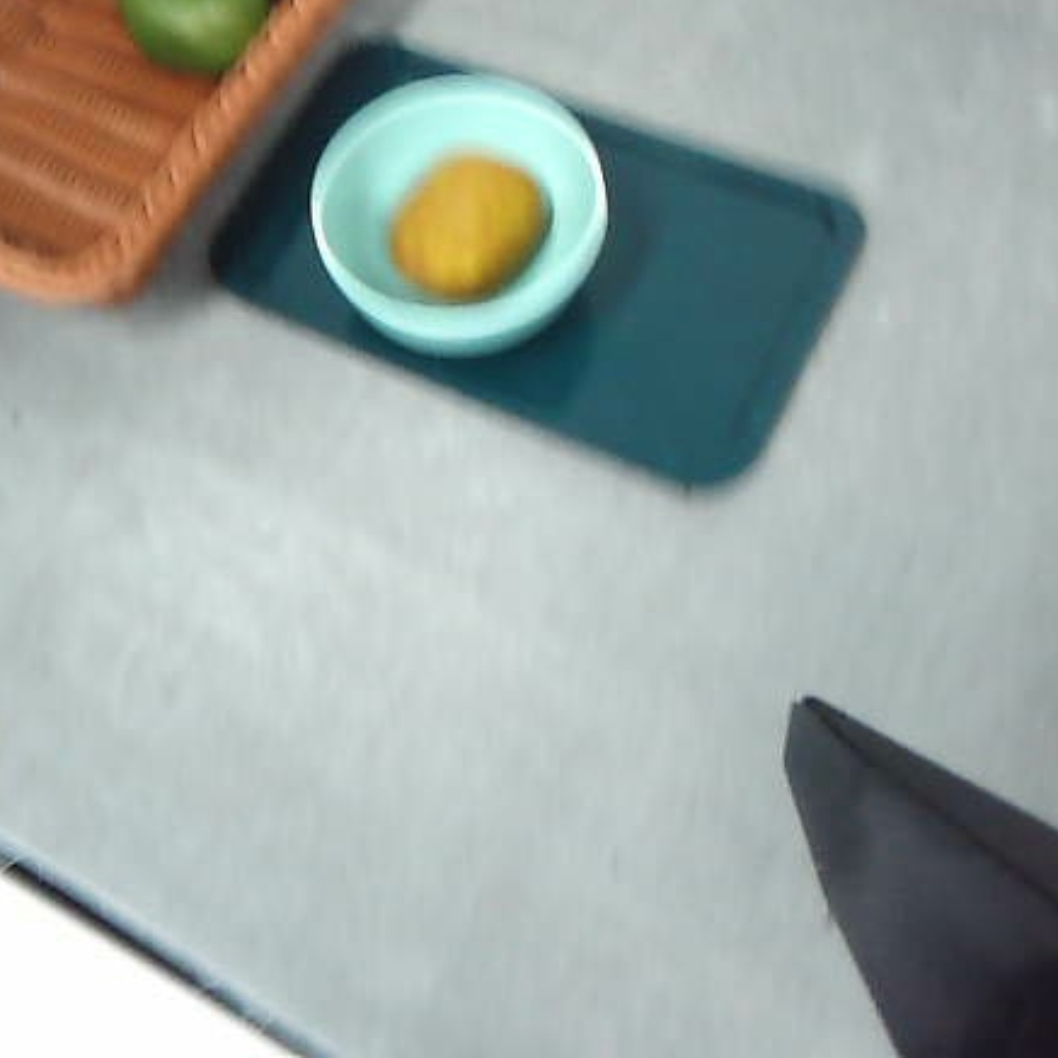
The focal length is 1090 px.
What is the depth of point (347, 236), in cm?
46.4
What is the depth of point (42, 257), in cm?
52.0
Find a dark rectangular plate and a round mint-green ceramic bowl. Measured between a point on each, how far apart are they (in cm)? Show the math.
Dark rectangular plate: at (669, 366), depth ≈ 46.8 cm
Round mint-green ceramic bowl: at (378, 156), depth ≈ 47.5 cm
Difference in the image plane ≈ 15.5 cm
Depth difference = 47.5 - 46.8 = 0.7 cm
Distance = √(difference in the image plane² + depth difference²) = √(15.5² + 0.7²) = 15.5 cm
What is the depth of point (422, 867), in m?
0.406
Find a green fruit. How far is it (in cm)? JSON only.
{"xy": [197, 6], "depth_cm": 50.1}
